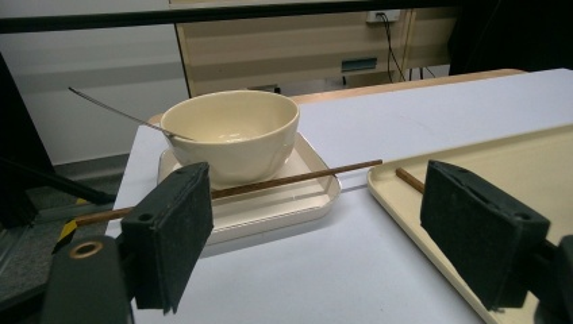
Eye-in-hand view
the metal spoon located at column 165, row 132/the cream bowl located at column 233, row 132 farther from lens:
the cream bowl
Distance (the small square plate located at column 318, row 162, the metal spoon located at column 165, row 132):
13.8 cm
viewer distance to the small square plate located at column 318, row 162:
28.3 cm
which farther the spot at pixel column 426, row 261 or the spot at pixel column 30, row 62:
the spot at pixel column 30, row 62
